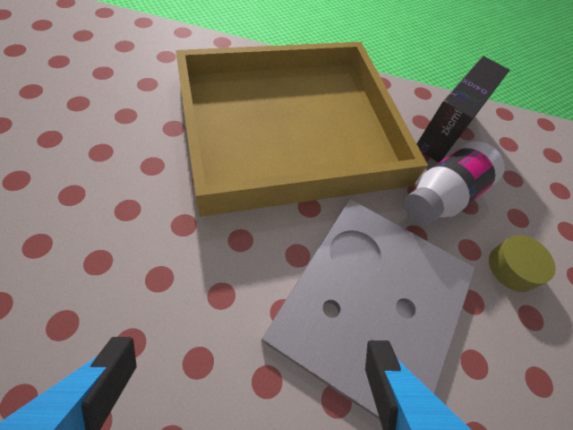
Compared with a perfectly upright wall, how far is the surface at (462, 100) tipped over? 90°
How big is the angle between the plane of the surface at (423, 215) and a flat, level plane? 90°
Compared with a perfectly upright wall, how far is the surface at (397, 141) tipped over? 0°
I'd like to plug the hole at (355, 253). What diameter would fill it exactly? 4.3 cm
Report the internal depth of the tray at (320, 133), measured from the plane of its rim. 2.3 cm
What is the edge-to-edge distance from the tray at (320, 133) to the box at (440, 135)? 2.1 cm
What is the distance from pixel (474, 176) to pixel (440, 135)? 5.9 cm
